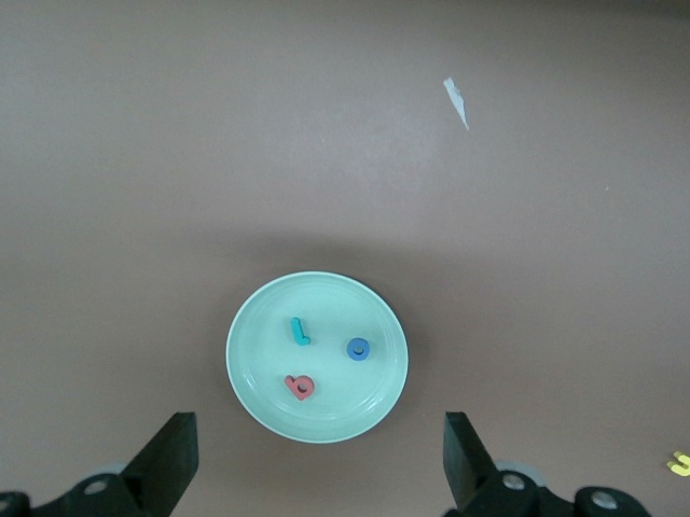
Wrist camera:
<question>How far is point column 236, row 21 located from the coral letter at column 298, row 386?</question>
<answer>About 39.4 cm.</answer>
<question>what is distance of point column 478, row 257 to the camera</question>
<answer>About 45.3 cm.</answer>
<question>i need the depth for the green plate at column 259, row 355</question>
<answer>About 47.2 cm.</answer>
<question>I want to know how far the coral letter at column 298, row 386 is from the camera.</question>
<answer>About 47.5 cm.</answer>
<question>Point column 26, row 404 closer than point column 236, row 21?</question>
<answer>No.</answer>
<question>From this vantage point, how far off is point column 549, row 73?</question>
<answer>About 41.8 cm.</answer>
